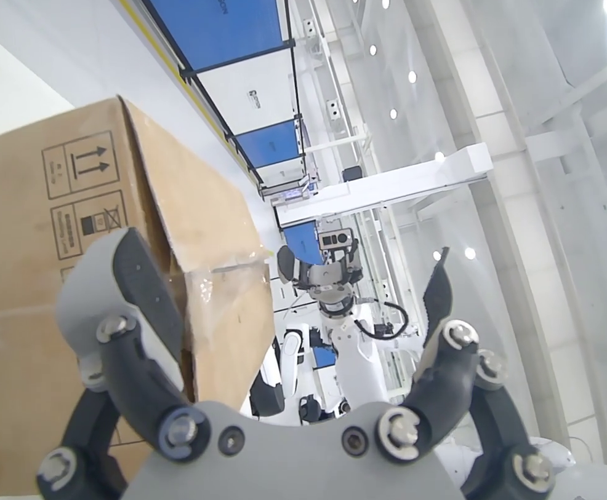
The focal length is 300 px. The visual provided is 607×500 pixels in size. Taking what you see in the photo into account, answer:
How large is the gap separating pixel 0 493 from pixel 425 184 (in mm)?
7536

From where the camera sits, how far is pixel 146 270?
0.308ft

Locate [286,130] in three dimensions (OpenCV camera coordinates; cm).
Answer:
(-24.3, -175.9, 421.0)

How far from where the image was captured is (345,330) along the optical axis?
52.8cm

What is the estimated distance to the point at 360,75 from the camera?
24.970ft

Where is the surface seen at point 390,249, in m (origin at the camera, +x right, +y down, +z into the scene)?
(2.502, -0.022, 8.541)

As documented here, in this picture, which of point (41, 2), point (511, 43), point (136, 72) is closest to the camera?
point (41, 2)

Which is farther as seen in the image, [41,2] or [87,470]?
[41,2]

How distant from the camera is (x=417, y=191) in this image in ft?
22.678

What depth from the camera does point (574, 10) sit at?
3.522 m

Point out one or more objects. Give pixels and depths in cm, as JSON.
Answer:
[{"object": "cardboard box", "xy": [17, 254], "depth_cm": 14.3}]

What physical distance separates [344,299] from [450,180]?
7.072 metres

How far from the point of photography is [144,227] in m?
0.156

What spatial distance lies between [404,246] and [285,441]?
8.763 metres

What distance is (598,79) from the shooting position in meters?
3.676

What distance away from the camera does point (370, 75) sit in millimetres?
7634

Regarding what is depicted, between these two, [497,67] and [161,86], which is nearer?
[161,86]

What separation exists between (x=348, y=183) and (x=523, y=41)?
4.143m
